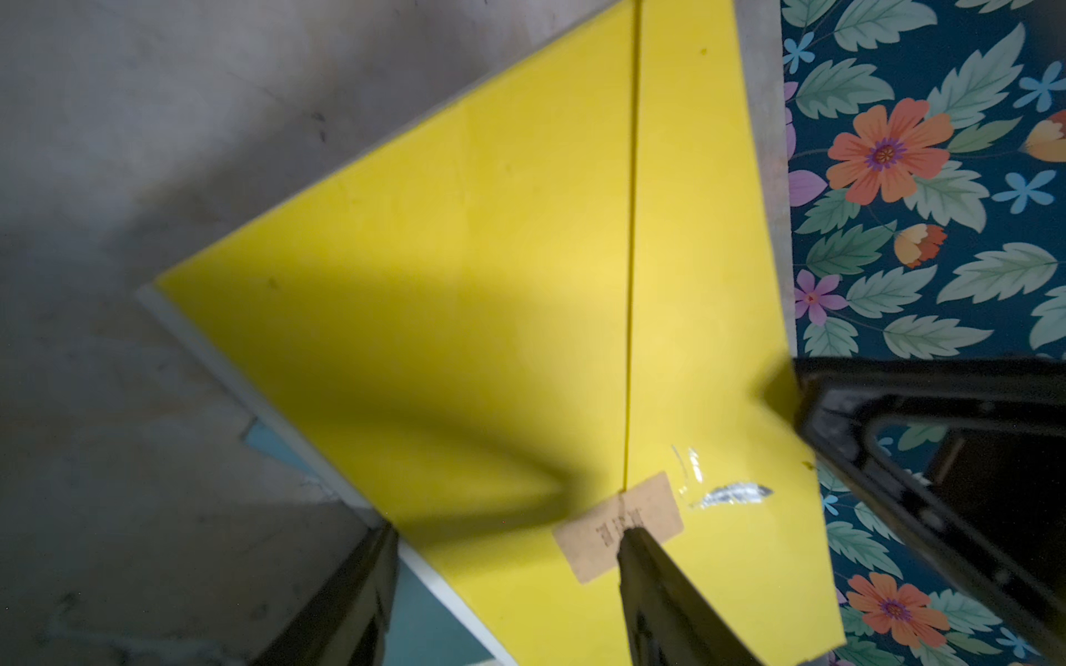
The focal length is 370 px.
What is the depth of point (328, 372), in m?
0.078
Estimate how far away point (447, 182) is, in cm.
7.1
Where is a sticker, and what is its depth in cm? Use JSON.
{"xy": [645, 507], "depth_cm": 10.8}
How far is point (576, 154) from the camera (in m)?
0.074
